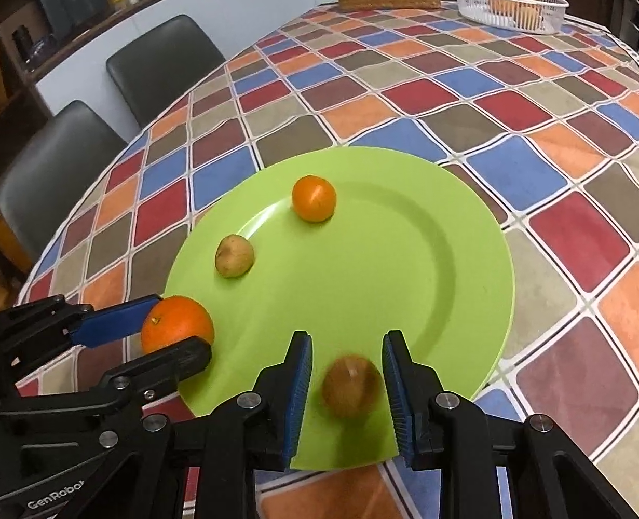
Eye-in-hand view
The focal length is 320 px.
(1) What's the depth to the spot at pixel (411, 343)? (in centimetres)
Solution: 16.1 cm.
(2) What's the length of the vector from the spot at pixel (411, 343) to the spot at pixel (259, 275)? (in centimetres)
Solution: 10.8 cm.
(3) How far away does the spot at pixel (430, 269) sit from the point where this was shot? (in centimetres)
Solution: 18.2 cm.
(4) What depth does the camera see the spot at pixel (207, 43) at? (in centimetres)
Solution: 88.3 cm.
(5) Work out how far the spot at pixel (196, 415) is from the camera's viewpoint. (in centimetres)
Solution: 15.1 cm.
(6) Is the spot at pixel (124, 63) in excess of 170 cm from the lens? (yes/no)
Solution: No.
